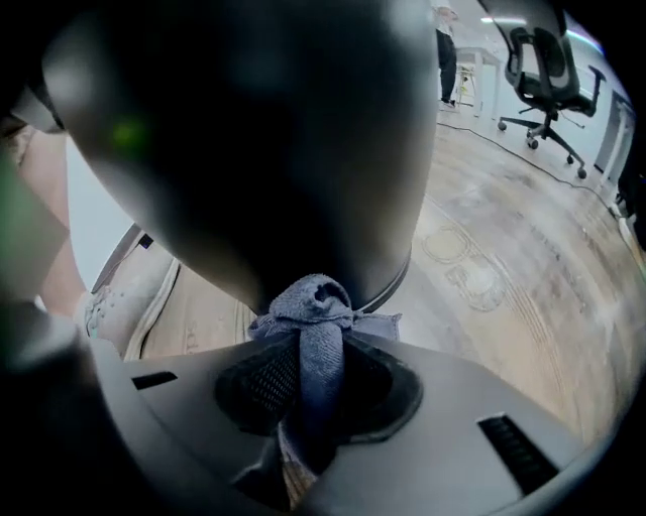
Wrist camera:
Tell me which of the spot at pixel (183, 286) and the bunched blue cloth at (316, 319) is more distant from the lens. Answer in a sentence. In this photo, of the spot at pixel (183, 286) and the bunched blue cloth at (316, 319), the more distant one is the spot at pixel (183, 286).
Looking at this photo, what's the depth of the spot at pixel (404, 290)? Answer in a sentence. The range from the camera to the spot at pixel (404, 290) is 13 centimetres.
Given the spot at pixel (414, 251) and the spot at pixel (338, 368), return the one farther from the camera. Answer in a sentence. Looking at the spot at pixel (414, 251) and the spot at pixel (338, 368), the one further back is the spot at pixel (414, 251).
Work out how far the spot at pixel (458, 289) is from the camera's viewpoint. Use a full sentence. The distance between the camera and the spot at pixel (458, 289) comes out to 11 centimetres.
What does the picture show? A gripper holds a bunched blue-grey cloth in front of a large dark rounded object, with an office chair and a person standing in the background.
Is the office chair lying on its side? No, the office chair is standing upright on its wheels.
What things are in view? Gripper, cloth, large dark rounded object, shoe, office chair, table, person, cable, floor.
